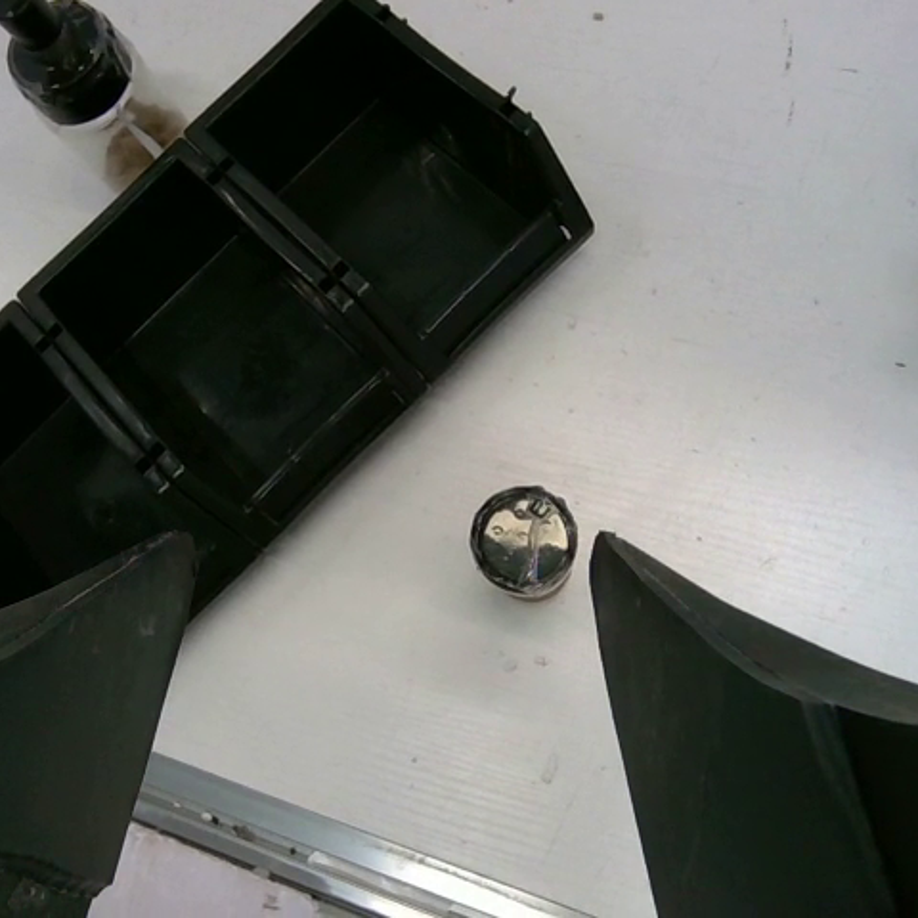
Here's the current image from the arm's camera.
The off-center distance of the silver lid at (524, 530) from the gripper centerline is 45 millimetres to the right.
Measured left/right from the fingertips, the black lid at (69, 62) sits 171 millimetres to the left.
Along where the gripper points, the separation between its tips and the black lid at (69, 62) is 308 millimetres.
